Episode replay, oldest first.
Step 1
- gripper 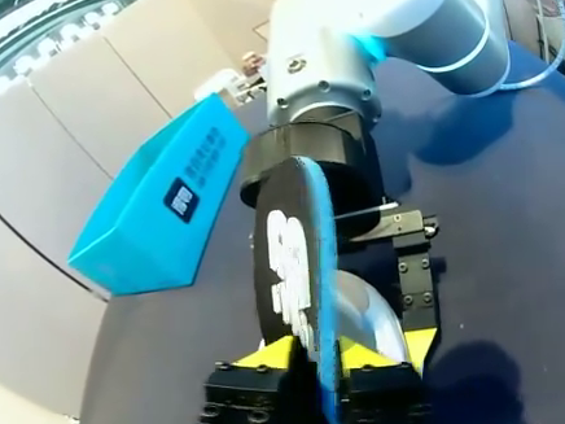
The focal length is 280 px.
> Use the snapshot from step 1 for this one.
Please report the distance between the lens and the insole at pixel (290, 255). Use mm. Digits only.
108
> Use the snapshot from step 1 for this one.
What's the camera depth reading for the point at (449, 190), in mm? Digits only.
242
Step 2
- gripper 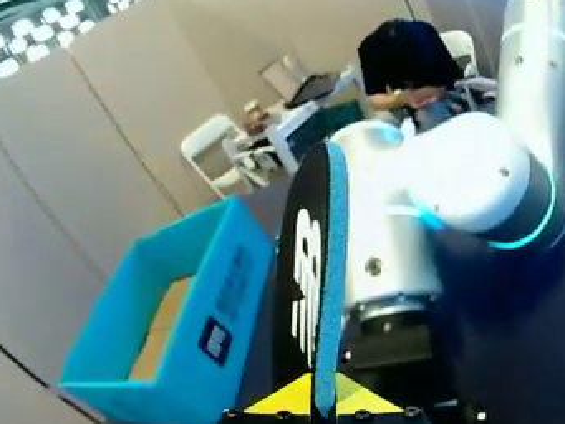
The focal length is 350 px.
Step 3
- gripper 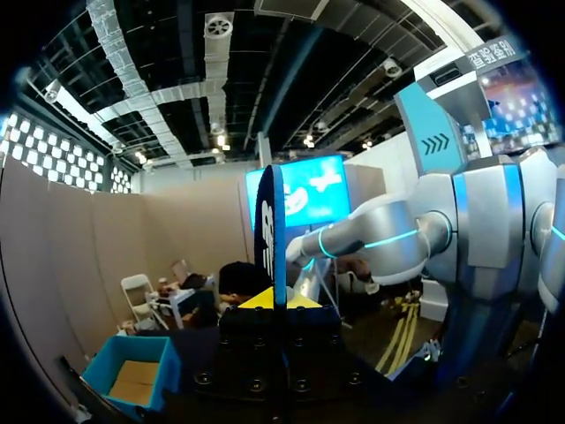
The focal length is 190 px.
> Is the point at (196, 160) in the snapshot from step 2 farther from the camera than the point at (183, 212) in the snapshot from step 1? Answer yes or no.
Yes
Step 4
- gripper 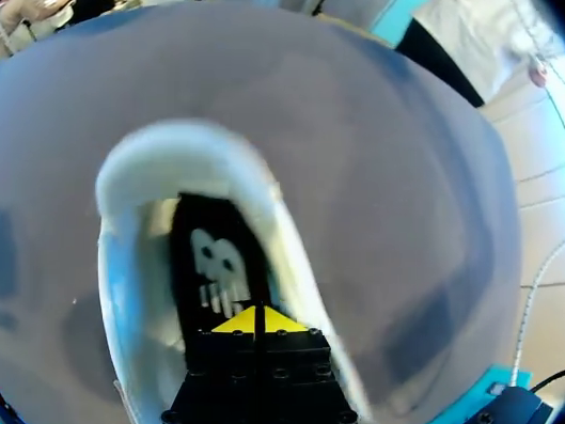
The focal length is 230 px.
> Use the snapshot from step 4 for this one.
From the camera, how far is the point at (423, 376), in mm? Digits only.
189
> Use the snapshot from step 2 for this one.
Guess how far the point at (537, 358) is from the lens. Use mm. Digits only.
269
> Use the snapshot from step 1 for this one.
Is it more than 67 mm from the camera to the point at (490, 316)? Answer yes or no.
Yes
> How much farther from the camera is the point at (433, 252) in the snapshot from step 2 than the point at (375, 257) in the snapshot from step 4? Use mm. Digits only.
92
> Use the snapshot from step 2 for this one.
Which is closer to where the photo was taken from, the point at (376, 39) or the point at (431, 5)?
point at (376, 39)
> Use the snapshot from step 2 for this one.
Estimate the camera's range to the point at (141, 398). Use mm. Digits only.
380
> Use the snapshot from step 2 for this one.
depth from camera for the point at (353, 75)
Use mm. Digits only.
1856
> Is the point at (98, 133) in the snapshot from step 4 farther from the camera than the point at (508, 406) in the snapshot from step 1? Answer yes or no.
Yes
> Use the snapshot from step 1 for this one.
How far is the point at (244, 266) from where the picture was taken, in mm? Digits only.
335
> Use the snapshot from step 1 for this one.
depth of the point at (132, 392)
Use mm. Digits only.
298
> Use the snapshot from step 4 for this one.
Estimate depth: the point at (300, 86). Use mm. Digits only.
208
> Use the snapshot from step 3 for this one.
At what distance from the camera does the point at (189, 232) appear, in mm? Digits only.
2119
